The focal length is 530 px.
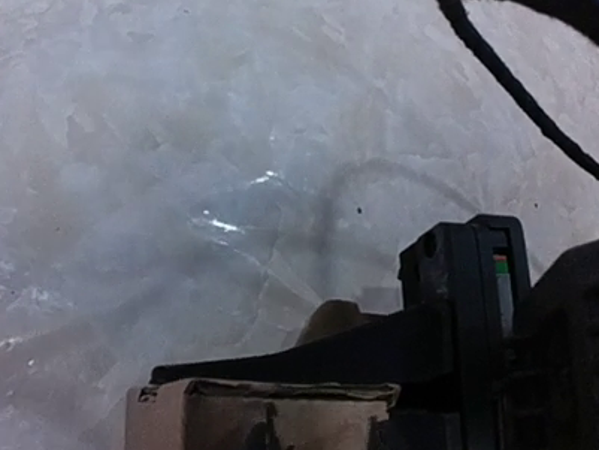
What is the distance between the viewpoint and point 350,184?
0.244 meters

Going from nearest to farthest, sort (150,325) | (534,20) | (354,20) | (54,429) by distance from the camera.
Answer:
(54,429) → (150,325) → (354,20) → (534,20)

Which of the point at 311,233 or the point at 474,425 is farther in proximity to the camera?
the point at 311,233

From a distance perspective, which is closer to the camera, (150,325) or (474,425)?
(474,425)

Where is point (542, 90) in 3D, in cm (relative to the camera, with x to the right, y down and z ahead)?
(17.4, -9.4, 34.0)

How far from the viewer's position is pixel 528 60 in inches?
13.54

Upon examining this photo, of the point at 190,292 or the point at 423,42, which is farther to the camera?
the point at 423,42

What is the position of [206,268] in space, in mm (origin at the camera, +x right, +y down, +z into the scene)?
(-36, 17, 204)

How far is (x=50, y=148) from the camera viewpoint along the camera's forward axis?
0.190 meters

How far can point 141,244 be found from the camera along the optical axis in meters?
0.195

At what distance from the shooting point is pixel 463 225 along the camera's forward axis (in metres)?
0.144

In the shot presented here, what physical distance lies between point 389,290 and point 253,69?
0.120m

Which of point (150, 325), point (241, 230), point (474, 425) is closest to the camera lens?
point (474, 425)

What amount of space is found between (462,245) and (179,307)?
0.108 m

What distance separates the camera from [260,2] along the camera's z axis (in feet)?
0.838

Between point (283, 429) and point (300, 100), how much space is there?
0.177 m

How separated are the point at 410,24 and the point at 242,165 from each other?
15.2cm

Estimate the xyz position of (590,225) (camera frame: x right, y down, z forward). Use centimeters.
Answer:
(19.4, 0.3, 31.6)

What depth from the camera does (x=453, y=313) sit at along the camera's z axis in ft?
0.428

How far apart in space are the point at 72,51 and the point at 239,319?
0.133 metres

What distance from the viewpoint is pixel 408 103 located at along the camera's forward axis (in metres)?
0.276

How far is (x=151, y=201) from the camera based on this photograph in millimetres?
202

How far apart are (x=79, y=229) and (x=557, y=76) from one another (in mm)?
345
